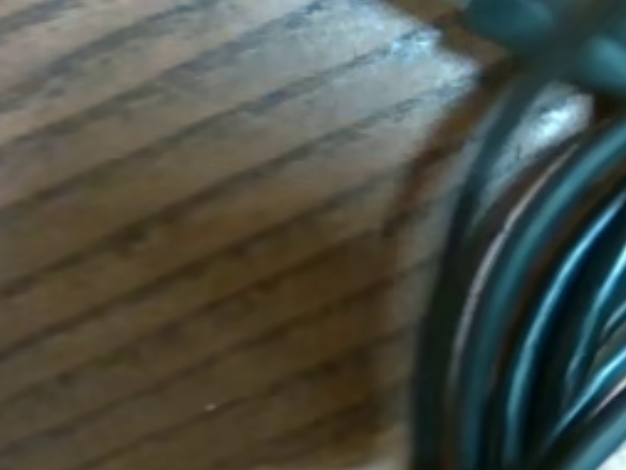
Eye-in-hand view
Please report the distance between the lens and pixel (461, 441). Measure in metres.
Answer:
Maybe 0.098m.
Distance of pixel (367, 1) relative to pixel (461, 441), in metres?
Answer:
Roughly 0.057m in a straight line.
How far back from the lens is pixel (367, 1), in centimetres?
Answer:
10.6cm or so.
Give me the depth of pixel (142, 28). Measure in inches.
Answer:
The depth is 4.2in.
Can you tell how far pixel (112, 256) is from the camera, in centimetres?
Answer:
It's about 11.1cm away.
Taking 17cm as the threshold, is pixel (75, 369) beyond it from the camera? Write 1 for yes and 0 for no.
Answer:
0
